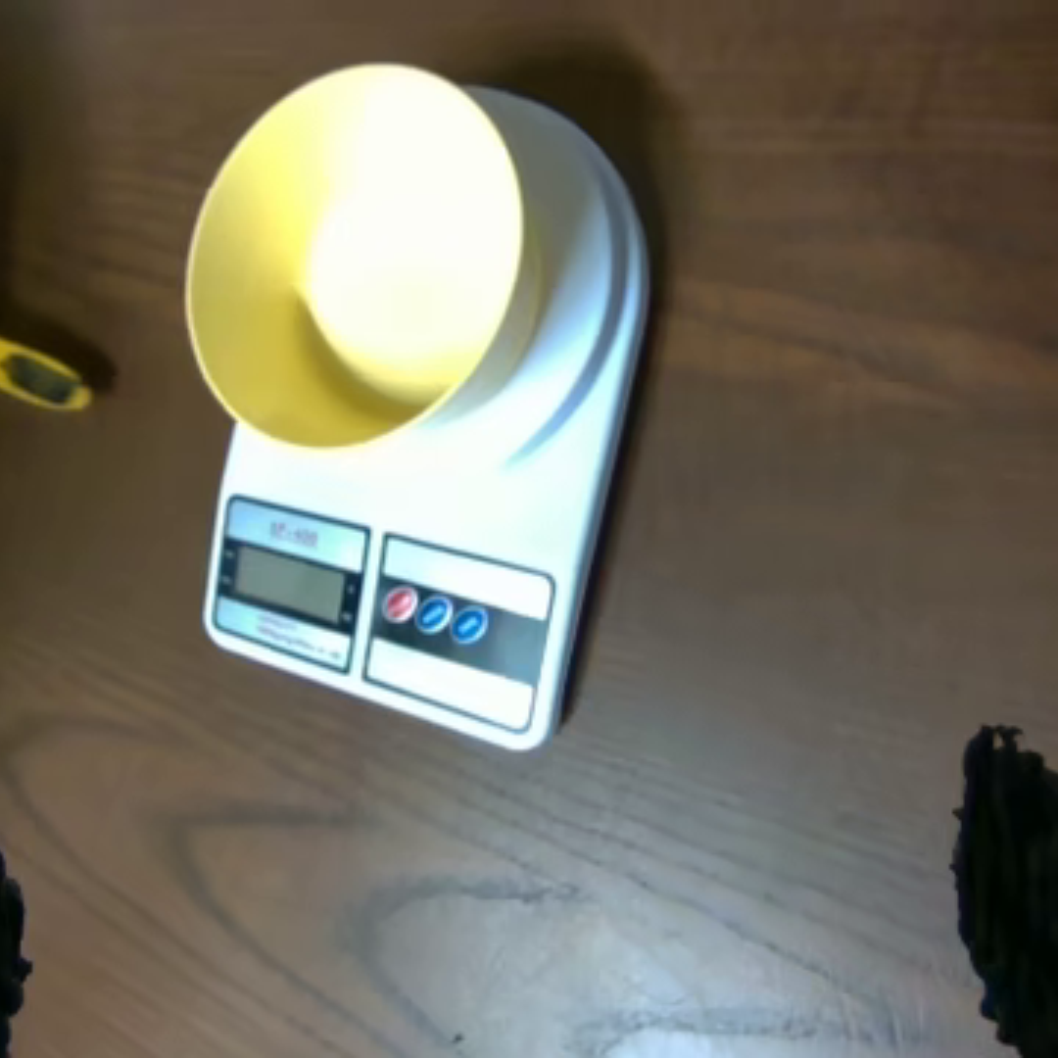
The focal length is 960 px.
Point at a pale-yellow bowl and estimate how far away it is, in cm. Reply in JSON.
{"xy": [357, 277], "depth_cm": 33.3}
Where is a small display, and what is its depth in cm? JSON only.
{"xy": [277, 577], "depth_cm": 36.7}
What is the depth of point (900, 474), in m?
0.289
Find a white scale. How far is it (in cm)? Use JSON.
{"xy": [404, 553], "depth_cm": 34.0}
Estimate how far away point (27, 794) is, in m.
0.444
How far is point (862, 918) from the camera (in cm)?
28.4
